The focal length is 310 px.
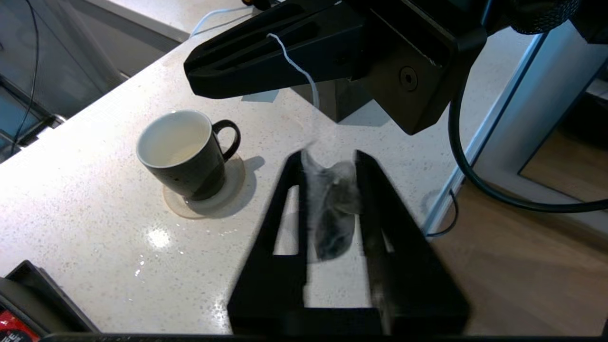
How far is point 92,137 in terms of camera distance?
20.42 inches

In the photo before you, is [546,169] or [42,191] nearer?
[42,191]

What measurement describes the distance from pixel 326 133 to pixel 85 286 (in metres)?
0.375

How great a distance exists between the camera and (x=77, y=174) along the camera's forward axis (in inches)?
18.72

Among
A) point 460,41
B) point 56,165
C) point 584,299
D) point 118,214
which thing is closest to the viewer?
point 460,41

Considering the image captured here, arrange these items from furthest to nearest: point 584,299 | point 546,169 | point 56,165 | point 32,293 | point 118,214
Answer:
point 546,169 > point 584,299 > point 56,165 > point 118,214 > point 32,293

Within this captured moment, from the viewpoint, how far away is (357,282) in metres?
0.348

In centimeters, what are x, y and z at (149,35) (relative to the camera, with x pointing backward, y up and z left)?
(-84.3, 37.1, 43.0)

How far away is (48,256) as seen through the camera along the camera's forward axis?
399mm

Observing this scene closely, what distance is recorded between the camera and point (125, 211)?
0.431m

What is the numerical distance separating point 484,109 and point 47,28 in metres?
1.646

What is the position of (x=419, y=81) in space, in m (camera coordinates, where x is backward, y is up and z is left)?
(-0.132, 0.039, -0.048)

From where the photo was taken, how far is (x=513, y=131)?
1027 mm

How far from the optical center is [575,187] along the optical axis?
47.13 inches

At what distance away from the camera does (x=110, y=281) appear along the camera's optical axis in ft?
1.226

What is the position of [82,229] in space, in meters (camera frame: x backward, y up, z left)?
(-0.419, -0.080, 0.307)

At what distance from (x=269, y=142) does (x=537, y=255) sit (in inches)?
47.31

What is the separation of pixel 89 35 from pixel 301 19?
1542mm

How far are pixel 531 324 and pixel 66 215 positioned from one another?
132.7 cm

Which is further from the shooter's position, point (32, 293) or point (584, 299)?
point (584, 299)

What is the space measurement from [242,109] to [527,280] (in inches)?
46.78

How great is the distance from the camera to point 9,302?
290mm

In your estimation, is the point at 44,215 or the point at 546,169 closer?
the point at 44,215
